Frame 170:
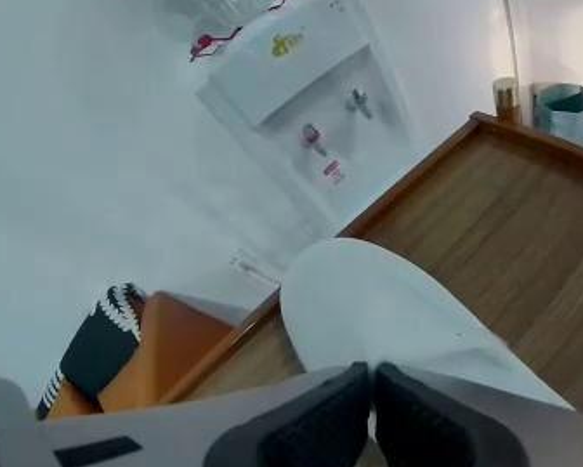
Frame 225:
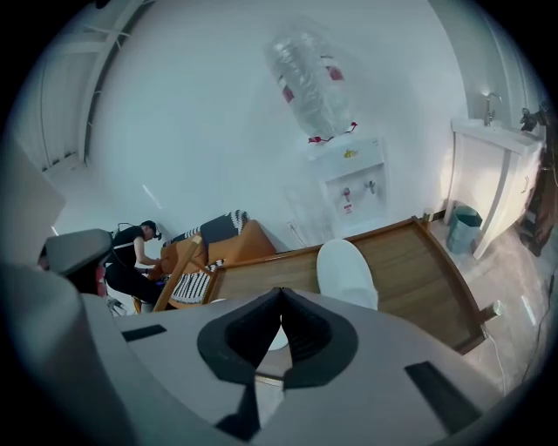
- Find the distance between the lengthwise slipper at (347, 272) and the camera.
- Approx. 9 inches.
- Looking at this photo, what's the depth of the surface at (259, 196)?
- Approx. 35 inches.
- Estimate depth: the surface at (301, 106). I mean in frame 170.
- Approx. 16 inches.
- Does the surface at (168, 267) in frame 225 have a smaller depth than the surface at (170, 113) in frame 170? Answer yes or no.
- No.
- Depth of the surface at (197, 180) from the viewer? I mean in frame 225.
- Approx. 35 inches.
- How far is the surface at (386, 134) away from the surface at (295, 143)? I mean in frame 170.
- Approx. 8 inches.
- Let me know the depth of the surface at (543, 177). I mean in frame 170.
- Approx. 5 inches.
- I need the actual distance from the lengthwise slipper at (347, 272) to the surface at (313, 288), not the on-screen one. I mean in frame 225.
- Approx. 3 inches.
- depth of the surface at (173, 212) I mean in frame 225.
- Approx. 44 inches.
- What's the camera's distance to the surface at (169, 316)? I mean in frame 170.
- Approx. 32 inches.
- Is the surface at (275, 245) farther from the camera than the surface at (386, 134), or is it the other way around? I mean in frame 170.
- The surface at (275, 245).
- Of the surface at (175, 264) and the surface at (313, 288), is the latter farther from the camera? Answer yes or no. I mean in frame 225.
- No.
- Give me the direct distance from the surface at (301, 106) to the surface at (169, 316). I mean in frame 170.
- Approx. 29 inches.
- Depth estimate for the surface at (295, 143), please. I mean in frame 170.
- Approx. 18 inches.
